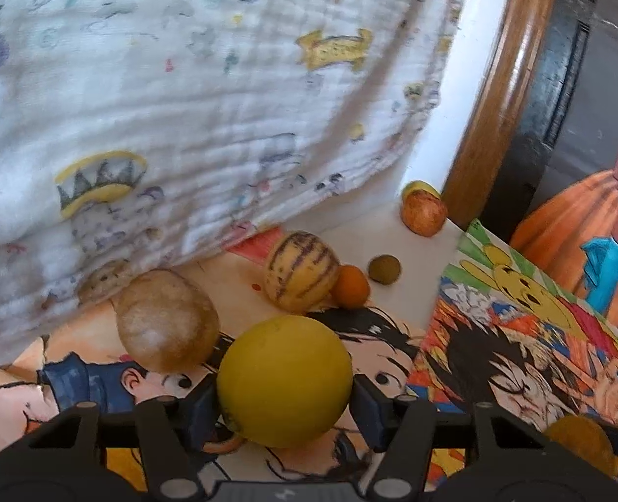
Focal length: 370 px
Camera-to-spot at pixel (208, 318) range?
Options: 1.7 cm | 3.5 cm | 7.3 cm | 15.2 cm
15.2 cm
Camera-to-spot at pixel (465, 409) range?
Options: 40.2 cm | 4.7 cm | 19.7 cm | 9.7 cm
19.7 cm
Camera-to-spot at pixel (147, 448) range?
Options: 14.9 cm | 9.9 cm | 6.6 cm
6.6 cm
